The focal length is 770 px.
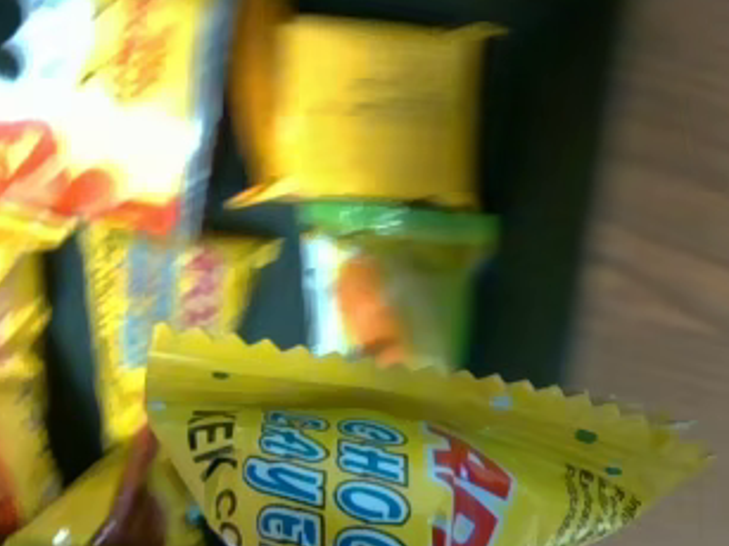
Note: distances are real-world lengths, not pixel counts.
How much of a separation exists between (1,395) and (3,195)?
0.187 ft

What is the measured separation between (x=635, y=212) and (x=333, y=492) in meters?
0.228

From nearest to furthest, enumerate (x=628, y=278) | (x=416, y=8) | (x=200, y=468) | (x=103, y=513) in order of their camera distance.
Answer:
(x=200, y=468) < (x=103, y=513) < (x=416, y=8) < (x=628, y=278)

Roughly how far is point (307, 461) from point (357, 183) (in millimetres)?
161

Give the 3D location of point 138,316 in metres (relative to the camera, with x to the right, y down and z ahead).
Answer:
(-0.060, 0.012, 0.208)

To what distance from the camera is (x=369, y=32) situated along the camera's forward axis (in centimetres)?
21.4

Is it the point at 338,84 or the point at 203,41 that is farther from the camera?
the point at 338,84

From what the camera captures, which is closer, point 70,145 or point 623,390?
point 70,145

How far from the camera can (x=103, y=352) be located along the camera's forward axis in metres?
0.211

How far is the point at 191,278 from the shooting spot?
211 mm

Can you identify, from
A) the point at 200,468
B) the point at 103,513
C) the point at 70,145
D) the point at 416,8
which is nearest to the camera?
the point at 200,468

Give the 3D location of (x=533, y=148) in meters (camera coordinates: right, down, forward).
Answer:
(0.049, -0.036, 0.225)

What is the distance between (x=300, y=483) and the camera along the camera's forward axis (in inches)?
2.55

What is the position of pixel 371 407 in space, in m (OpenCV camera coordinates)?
(0.001, 0.013, 0.072)

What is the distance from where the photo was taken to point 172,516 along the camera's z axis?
0.660 feet

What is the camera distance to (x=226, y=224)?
0.742 feet

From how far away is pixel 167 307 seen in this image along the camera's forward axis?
209 mm

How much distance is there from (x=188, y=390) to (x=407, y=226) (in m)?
0.163

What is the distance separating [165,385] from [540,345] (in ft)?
0.456

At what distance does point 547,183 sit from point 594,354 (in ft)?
0.266

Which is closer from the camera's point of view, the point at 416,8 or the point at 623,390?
the point at 416,8

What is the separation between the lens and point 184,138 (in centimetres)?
16.7

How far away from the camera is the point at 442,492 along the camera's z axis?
0.214 feet
